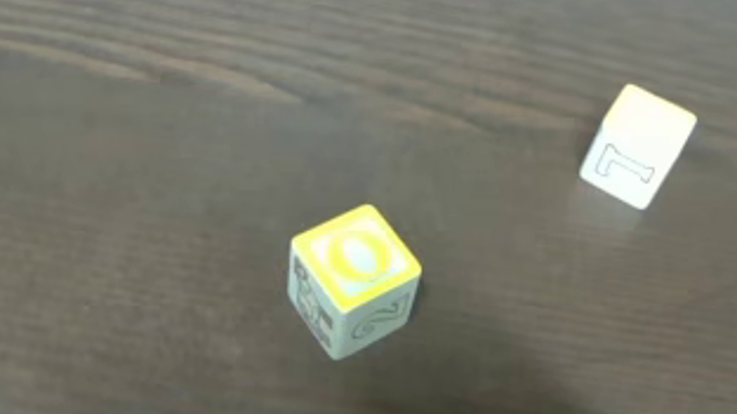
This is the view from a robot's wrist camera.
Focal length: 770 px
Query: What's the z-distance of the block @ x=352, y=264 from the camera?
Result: 22.8 centimeters
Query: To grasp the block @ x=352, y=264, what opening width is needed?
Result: 3.9 centimeters
